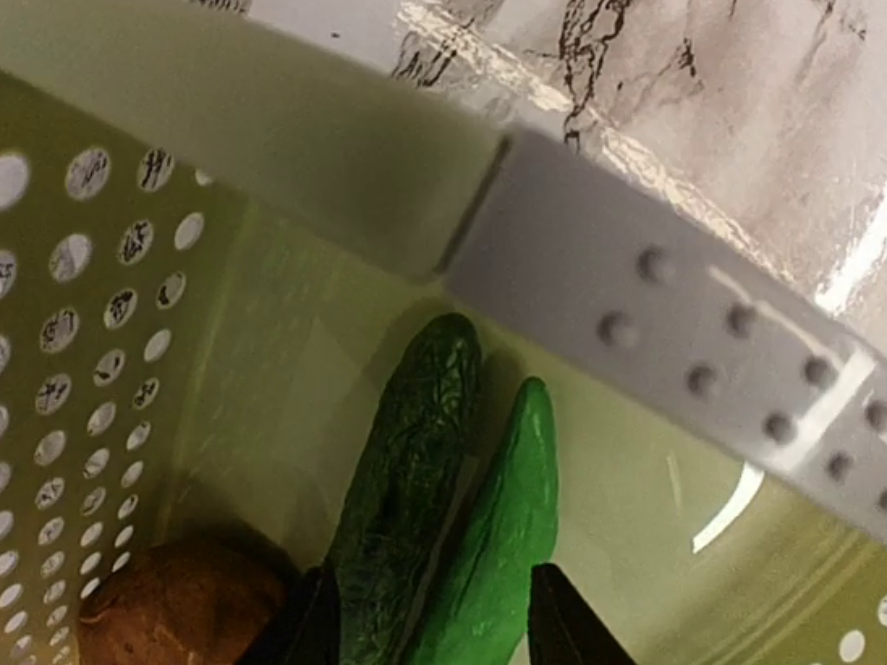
[request] Which half of the photo, left or right, would you crop off to get rid of the brown potato @ (178, 615)?
(A) right
(B) left
[reply] B
[request] If the arm must approach the cucumber @ (405, 481) from the side without crossing over the brown potato @ (178, 615) in the image, should it come from the left or right?
(A) left
(B) right
[reply] B
